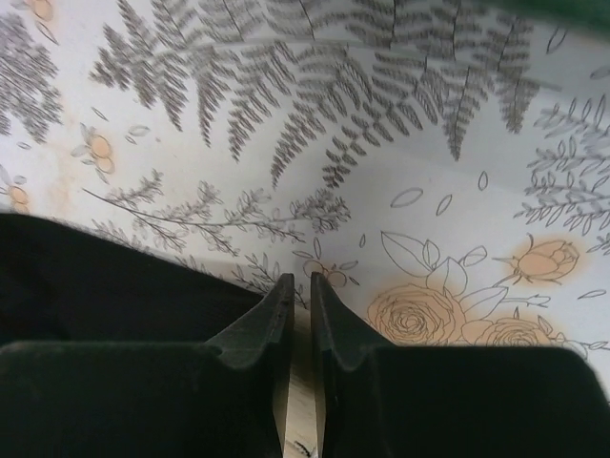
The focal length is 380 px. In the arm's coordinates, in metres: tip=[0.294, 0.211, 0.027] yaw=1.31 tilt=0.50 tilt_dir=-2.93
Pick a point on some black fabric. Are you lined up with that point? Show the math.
Black fabric: pixel (72, 285)
Spot straight below the gripper: (309, 266)
Gap right in the picture ≈ -0.126 m
Gap up in the picture ≈ -0.026 m
Picture right, in the arm's axes = (cos(yaw), sin(yaw)) = (cos(1.31), sin(1.31)) = (0.258, 0.966)
Picture up, in the arm's axes = (-sin(yaw), cos(yaw)) = (-0.966, 0.258)
Move = gap right × picture right + gap up × picture up = -0.126 × (0.258, 0.966) + (-0.026) × (-0.966, 0.258) = (-0.007, -0.128) m
Target = tip + move = (0.294, 0.211) + (-0.007, -0.128) = (0.287, 0.083) m
Length of the move = √((-0.007)² + (-0.128)²) = 0.128 m
Lined up (within 0.02 m)? 0.128 ≥ 0.02, so no
